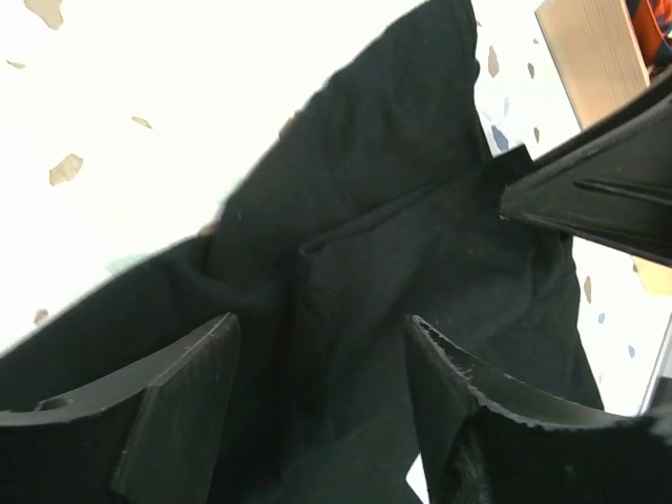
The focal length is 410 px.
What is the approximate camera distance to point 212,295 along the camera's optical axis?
148 millimetres

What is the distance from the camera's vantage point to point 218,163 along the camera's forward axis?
0.553 ft

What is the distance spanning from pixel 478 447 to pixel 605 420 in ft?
0.070

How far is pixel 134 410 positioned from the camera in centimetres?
7.3

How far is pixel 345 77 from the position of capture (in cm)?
19.5

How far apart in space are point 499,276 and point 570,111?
21.7 cm

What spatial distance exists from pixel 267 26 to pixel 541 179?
0.463ft

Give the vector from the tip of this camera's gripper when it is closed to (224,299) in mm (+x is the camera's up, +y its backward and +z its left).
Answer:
(8, -1, 35)

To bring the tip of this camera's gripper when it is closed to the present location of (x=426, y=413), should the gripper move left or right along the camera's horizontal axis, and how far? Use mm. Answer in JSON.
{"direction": "right", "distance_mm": 31}

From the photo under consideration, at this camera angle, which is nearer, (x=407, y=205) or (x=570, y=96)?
(x=407, y=205)

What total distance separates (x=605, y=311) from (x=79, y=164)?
41.2 cm

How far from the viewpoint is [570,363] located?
0.312 metres

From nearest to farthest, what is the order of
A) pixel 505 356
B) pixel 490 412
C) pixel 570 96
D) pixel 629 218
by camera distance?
pixel 490 412
pixel 629 218
pixel 505 356
pixel 570 96

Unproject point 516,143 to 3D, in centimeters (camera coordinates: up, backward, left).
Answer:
(8.1, -29.4, -12.5)

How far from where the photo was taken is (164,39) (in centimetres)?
15.7

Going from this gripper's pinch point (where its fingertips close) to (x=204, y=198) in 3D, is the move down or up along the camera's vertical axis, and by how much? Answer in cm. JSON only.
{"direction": "up", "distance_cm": 4.7}

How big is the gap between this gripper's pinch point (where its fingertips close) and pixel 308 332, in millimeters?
18

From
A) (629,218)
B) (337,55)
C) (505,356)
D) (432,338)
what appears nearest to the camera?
(432,338)

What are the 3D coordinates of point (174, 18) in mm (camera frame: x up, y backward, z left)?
(94, -160, 66)

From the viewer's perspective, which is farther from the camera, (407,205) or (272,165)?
(407,205)

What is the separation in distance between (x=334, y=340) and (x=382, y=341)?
24 mm

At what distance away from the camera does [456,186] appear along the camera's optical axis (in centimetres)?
22.4

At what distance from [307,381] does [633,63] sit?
326 mm

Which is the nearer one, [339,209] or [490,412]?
[490,412]

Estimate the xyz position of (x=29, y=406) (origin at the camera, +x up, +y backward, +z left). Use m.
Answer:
(-0.048, -0.127, 0.098)

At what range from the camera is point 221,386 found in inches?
4.95

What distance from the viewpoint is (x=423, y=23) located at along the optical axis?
204 mm
